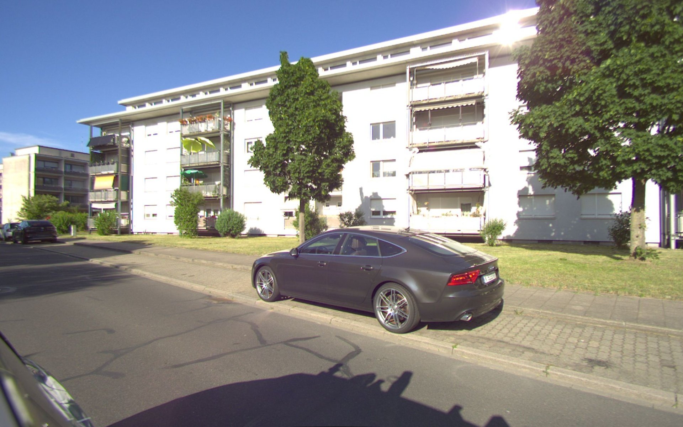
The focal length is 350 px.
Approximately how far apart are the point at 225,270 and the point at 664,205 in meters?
22.9

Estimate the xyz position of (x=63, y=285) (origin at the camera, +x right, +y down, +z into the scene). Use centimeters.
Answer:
(-692, 181, 900)

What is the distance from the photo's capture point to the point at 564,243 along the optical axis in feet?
69.5

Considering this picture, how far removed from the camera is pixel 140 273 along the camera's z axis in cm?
1138

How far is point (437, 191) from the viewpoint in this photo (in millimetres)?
22793

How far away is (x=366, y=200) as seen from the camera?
86.7 ft

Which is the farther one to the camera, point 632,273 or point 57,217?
point 57,217

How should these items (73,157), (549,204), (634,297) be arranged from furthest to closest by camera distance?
(73,157) → (549,204) → (634,297)

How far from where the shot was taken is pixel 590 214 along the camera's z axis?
68.1 ft

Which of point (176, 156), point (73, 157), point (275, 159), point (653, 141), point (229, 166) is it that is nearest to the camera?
point (653, 141)

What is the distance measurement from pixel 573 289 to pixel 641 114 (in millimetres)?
5073

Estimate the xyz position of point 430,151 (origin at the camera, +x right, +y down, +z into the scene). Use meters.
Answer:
(6.16, -3.87, 23.11)

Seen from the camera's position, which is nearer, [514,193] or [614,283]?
[614,283]

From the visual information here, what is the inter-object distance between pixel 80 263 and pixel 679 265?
67.6 feet

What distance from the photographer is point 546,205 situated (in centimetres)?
2172

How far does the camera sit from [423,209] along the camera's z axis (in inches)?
984

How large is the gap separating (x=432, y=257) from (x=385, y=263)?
667 mm

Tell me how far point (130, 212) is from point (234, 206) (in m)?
13.7

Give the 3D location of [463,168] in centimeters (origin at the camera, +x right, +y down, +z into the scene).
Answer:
(789, -262, 2198)

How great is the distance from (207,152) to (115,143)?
10701 millimetres

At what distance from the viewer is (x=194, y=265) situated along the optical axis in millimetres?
12598

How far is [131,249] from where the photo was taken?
18780 mm

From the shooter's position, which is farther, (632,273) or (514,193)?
(514,193)
